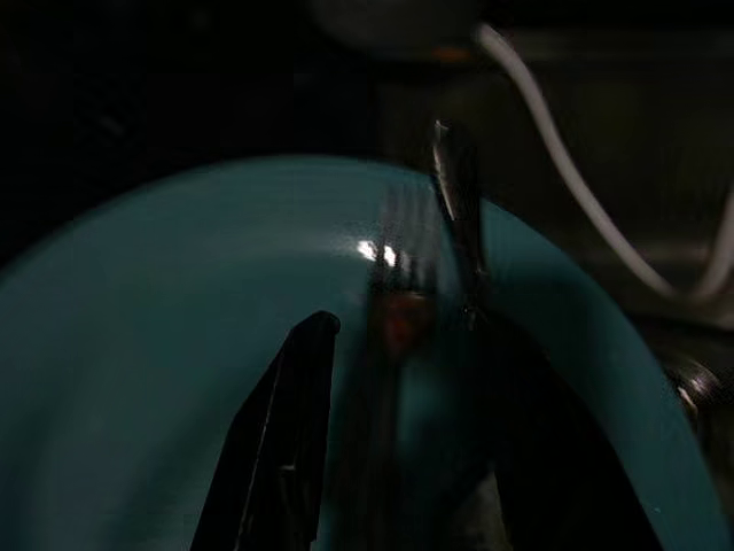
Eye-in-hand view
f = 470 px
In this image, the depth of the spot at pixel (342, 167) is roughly 165 millimeters.
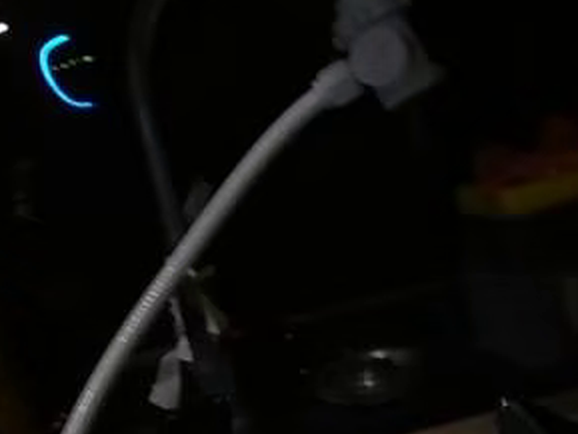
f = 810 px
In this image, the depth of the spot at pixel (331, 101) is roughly 384 millimeters.
